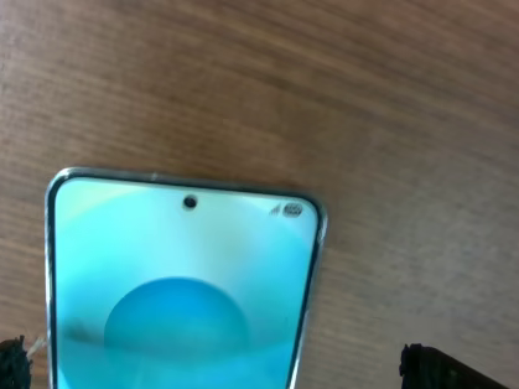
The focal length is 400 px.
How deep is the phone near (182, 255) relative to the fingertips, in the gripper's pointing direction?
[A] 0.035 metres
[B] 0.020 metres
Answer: [B]
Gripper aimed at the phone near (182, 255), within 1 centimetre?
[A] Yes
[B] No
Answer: [B]
